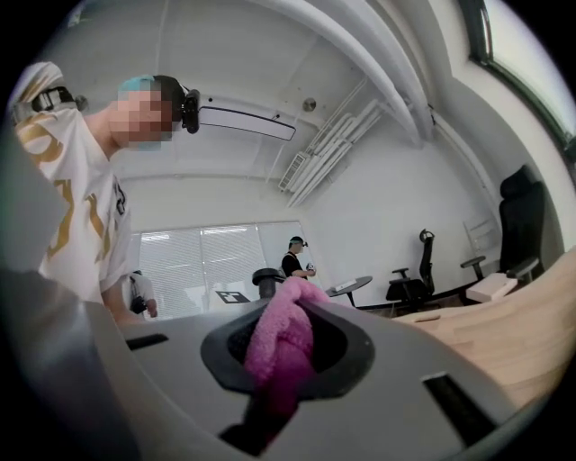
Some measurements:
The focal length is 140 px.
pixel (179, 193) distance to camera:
216 cm.
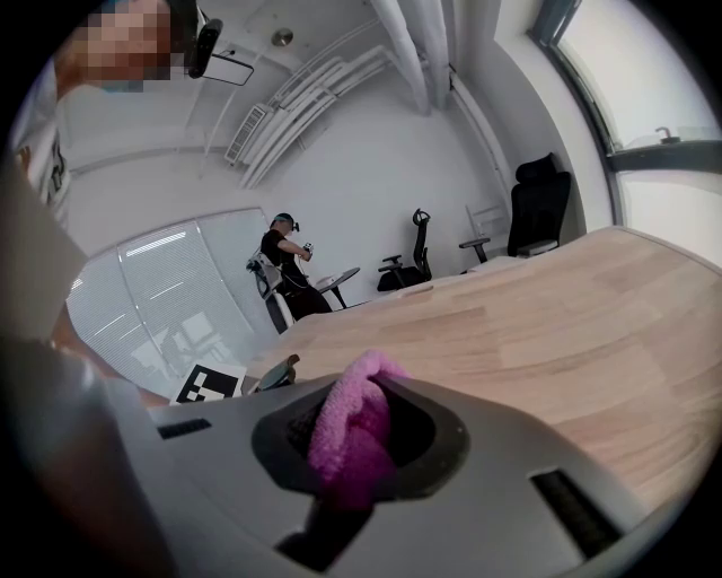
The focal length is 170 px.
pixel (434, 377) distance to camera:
21 cm.
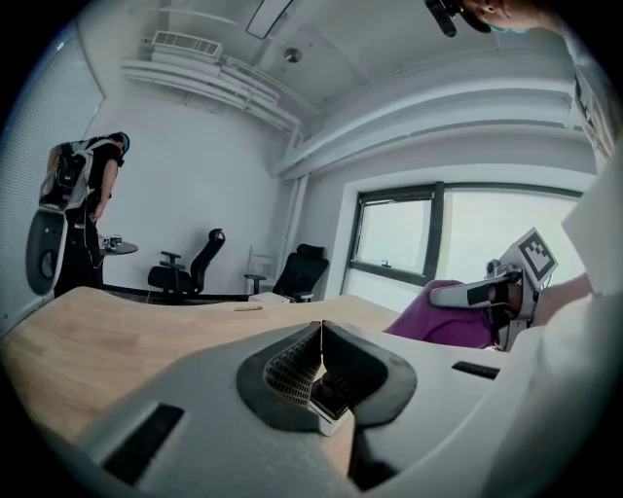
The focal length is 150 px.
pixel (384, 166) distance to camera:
119 cm.
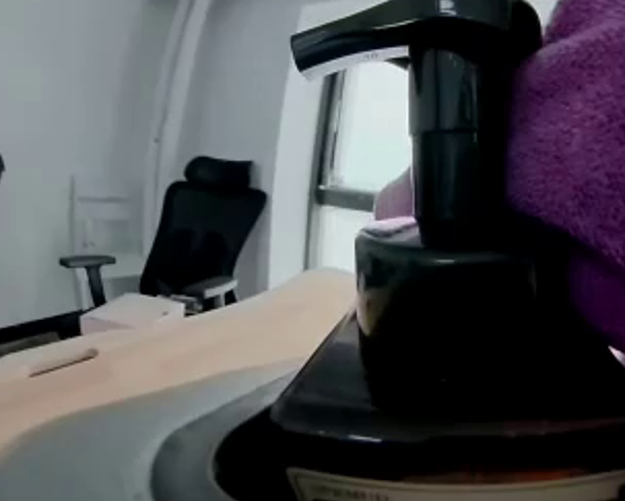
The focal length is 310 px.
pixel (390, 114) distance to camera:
140 cm.
